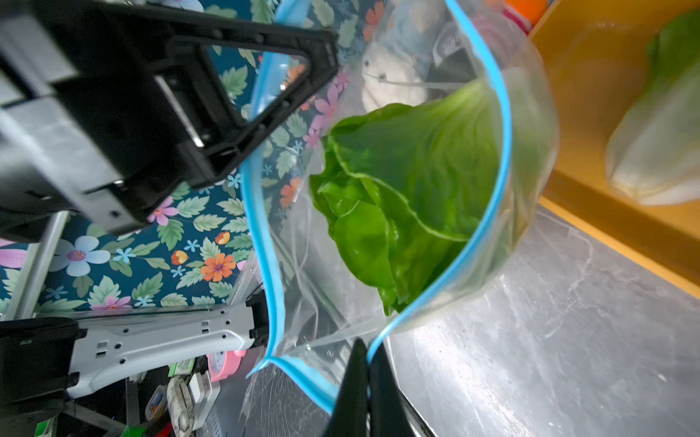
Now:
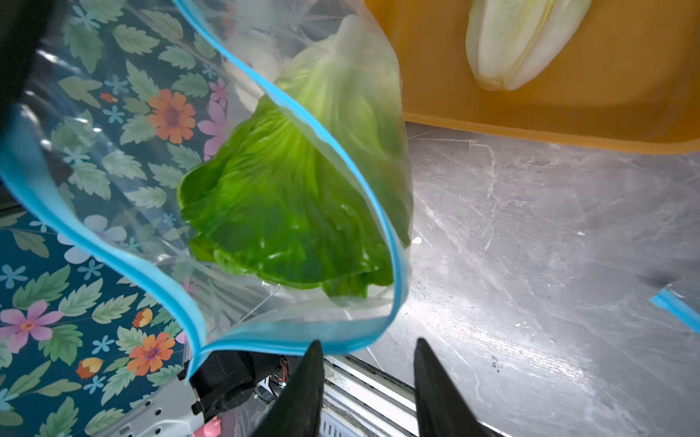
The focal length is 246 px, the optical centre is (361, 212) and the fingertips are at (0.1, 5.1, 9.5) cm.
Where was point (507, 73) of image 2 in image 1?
[645, 189]
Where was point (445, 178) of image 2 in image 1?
[530, 251]
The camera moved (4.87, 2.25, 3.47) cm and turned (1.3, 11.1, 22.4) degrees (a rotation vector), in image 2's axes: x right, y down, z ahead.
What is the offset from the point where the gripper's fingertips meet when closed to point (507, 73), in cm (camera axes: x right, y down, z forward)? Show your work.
In image 1: (645, 189)
Lens distortion: small, but non-square pixels can throw off triangulation
Depth by eye ≈ 23.9 cm
Right of the camera ≈ 14.2 cm
Down from the camera ≈ -12.7 cm
From the fingertips = (right, down, depth) - fingertips = (14.2, -12.7, 23.9) - (0.1, 5.1, 9.5) = (14.1, -17.8, 14.4) cm
Would closing now pinch that exact spot? no
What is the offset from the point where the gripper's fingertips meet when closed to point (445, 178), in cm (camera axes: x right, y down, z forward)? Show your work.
In image 1: (530, 251)
Lens distortion: small
Corrected for the turn = (530, 251) rotated by (-1.3, -11.1, -22.4) degrees = (471, 200)
Shift in x = 471 - 445 = 26 px
Pixels from centre = 471 - 361 = 110 px
Depth = (focal length * move right - pixels from centre * move ahead) / shift = (246 * 4.87 - 110 * 3.47) / 26 = (1198.02 - 381.7) / 26 = 816.32 / 26 = 31.4 cm
Right of the camera ≈ 10.8 cm
Down from the camera ≈ -4.1 cm
From the fingertips = (right, down, depth) - fingertips = (10.8, -4.1, 31.4) - (0.1, 5.1, 9.5) = (10.7, -9.2, 21.9) cm
Would closing now pinch that exact spot? no
